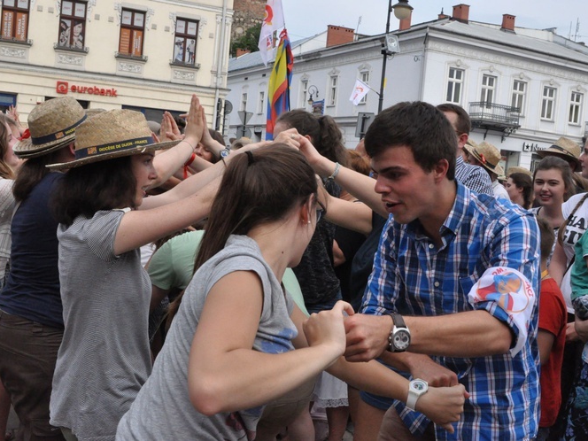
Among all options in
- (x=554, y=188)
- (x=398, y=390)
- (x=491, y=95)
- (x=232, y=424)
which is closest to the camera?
(x=232, y=424)

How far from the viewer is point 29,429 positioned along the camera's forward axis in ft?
10.4

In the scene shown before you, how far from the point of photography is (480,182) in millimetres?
4581

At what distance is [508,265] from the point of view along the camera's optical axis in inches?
89.2

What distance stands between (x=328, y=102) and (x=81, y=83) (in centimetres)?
1845

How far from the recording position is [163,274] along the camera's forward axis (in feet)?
11.9

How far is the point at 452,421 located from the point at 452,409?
2.3 inches

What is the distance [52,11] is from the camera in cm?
2687

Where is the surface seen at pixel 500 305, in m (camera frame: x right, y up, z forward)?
(0.66, -0.27, 2.14)

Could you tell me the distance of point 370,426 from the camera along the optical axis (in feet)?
11.3

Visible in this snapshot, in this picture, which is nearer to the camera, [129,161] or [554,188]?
[129,161]

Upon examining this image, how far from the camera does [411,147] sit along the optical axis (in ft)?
8.29

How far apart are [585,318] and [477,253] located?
207cm

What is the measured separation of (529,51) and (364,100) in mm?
9871

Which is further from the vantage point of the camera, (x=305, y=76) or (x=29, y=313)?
(x=305, y=76)

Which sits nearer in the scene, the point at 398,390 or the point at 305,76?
the point at 398,390

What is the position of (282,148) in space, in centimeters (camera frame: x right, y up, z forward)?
(-4, 24, 219)

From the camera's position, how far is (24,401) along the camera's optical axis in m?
3.12

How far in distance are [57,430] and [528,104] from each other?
39.9 meters

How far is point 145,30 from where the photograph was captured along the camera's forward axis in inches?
1122

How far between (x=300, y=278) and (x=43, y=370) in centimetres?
180

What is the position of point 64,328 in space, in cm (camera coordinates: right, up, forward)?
(-106, -50, 312)

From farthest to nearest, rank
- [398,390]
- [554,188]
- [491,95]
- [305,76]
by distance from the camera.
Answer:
[305,76] → [491,95] → [554,188] → [398,390]
